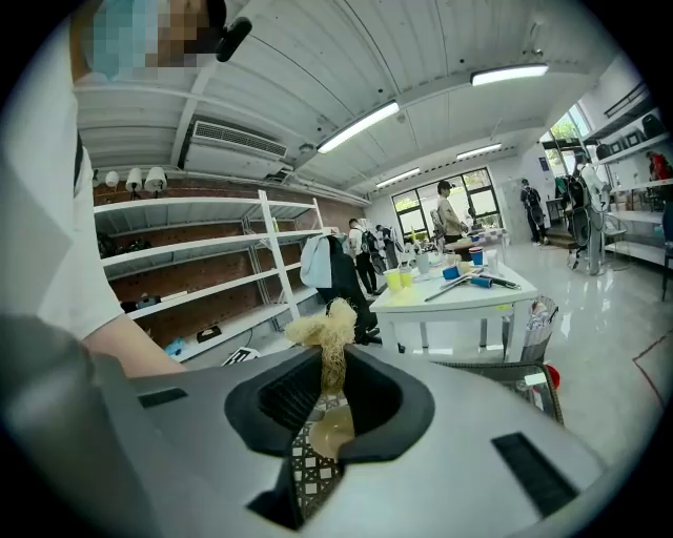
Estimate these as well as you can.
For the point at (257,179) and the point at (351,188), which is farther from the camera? point at (351,188)
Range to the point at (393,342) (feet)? 2.0
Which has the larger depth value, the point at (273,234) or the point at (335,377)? point at (273,234)
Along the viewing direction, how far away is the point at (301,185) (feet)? 9.5
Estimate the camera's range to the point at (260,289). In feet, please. 7.1
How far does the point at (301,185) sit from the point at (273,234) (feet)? 5.4
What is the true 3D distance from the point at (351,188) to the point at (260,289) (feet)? 12.3
